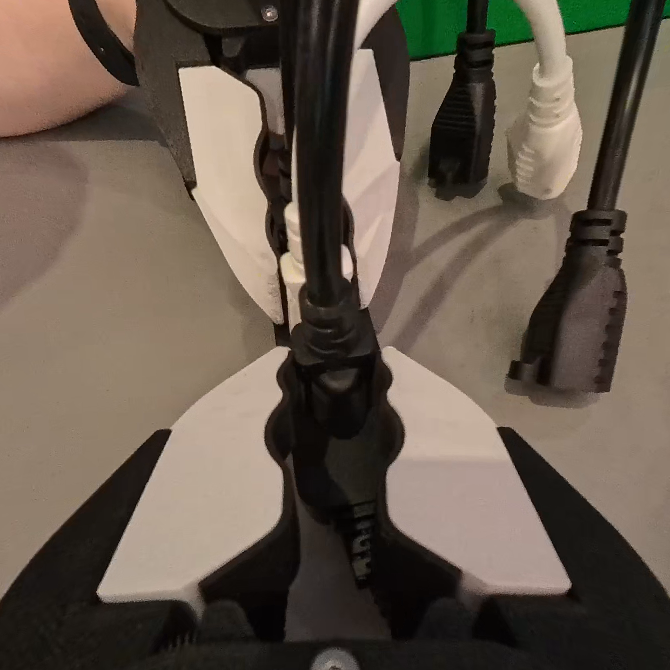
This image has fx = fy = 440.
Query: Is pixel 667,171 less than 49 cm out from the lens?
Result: Yes.
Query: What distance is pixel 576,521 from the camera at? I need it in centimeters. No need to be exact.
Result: 7
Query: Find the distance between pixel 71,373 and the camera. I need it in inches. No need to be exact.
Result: 8
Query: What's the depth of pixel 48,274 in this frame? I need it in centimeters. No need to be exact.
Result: 25
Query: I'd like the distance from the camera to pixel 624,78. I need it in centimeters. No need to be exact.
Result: 14
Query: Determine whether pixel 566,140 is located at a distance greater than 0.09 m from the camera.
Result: Yes.
